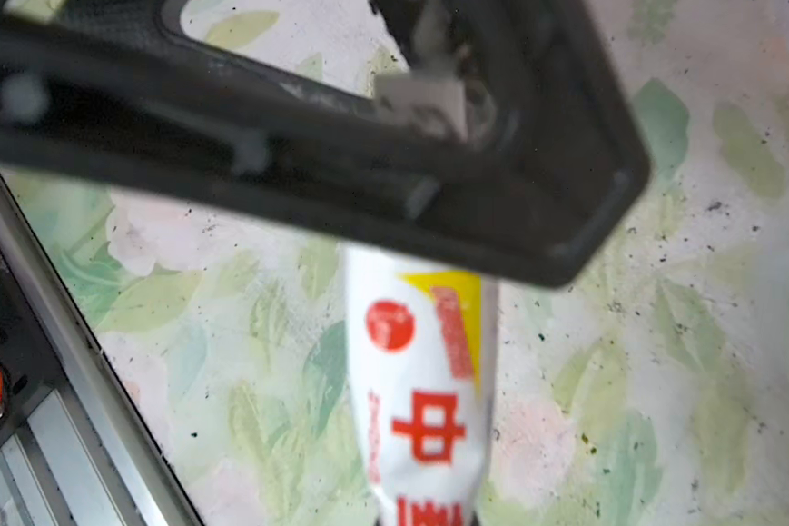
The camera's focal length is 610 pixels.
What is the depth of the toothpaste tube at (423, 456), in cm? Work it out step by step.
True size: about 1.5 cm
Endpoints: (363, 456), (488, 456)
Size in pixels = 488 - 363 = 125 px
Depth = focal length * true size / size in pixels = 610 * 1.5 / 125 = 7.3 cm
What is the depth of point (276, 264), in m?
0.309
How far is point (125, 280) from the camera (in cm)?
33.3
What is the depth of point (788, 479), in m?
0.219
